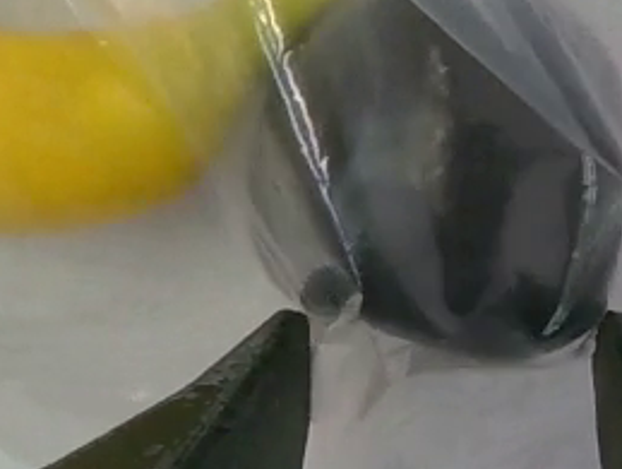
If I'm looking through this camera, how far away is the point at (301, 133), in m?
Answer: Approximately 0.143 m
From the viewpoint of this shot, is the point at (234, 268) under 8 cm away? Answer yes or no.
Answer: No
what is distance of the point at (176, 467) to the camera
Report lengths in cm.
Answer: Approximately 8.9 cm
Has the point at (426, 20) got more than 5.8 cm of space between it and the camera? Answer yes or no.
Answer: Yes
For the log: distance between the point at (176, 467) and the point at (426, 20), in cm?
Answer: Approximately 8.0 cm
